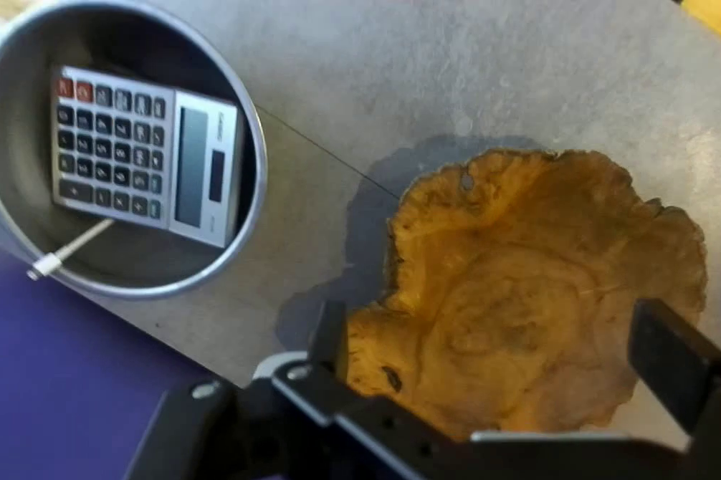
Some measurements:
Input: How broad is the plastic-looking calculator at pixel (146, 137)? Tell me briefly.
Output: The plastic-looking calculator at pixel (146, 137): about 0.099 m.
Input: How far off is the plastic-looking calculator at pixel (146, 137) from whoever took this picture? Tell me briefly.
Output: 0.357 m from the camera.
